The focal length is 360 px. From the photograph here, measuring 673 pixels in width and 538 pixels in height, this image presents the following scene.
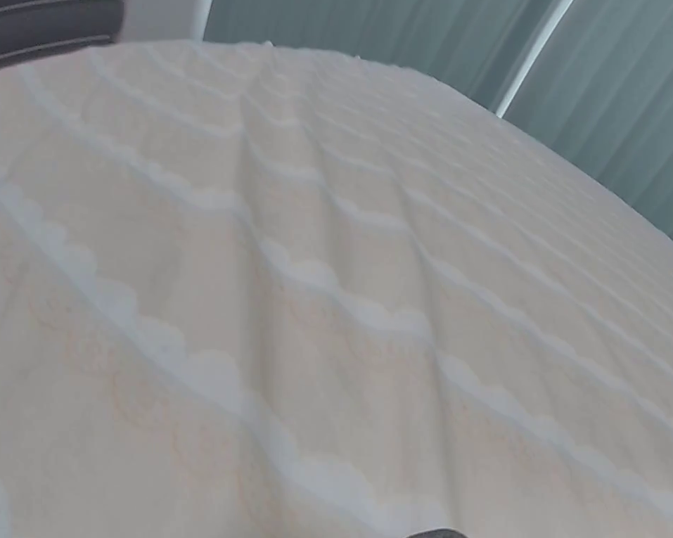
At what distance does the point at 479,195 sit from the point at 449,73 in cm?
126.0

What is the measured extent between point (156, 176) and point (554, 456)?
0.262 m

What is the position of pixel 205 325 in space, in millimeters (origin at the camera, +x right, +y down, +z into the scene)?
(-50, 19, 141)

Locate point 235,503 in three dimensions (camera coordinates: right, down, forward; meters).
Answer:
(-0.033, 0.063, 0.092)

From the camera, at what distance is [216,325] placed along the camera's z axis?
0.464ft

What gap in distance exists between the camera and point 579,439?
136mm

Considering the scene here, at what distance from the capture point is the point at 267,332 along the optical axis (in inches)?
5.77

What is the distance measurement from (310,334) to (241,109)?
258 millimetres

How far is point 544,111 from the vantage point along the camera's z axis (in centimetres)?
122.9

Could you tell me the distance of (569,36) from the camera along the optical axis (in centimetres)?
108.4

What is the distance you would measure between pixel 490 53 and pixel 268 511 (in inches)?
62.29

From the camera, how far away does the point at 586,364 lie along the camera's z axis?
0.610 ft

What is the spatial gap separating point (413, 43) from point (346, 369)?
1.600m

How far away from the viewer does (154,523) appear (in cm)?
8.3

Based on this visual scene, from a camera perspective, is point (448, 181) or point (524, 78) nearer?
point (448, 181)

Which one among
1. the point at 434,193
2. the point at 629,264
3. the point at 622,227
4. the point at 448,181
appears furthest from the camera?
the point at 622,227

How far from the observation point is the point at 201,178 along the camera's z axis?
22.8 centimetres

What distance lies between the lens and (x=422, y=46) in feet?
4.550

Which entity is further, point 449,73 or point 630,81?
point 449,73

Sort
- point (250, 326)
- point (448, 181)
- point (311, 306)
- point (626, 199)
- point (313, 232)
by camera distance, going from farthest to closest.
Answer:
point (626, 199) > point (448, 181) > point (313, 232) > point (311, 306) > point (250, 326)

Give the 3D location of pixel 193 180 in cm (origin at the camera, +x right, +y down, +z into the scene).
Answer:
(-8.5, -5.3, 22.4)

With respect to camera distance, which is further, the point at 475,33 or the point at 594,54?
the point at 475,33

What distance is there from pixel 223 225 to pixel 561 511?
0.204m
